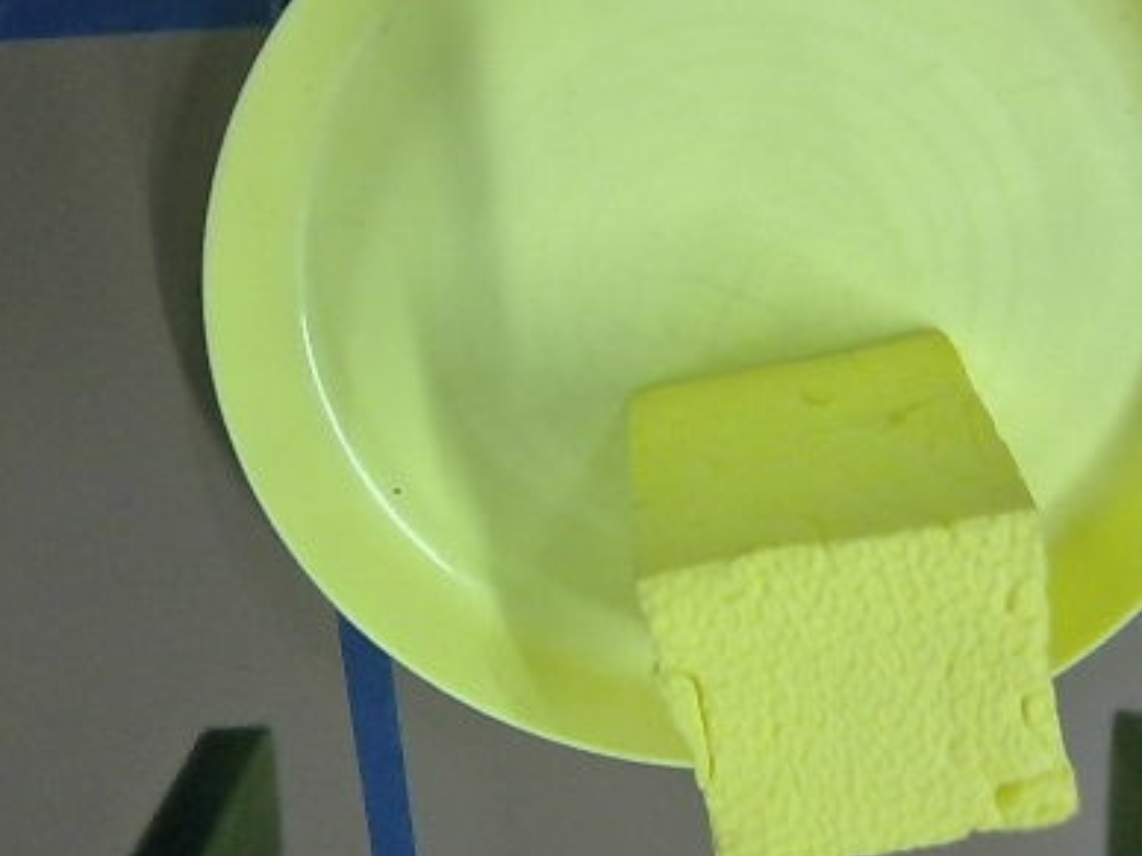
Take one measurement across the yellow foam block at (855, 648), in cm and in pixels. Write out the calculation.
Physical span ≈ 8.3 cm
Edges: (805, 365), (892, 852)
Span in pixels = sqrt((892 - 805)^2 + (852 - 365)^2) = 495 px
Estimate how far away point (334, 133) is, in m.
0.237
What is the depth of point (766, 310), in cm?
25.6
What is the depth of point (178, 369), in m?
0.266
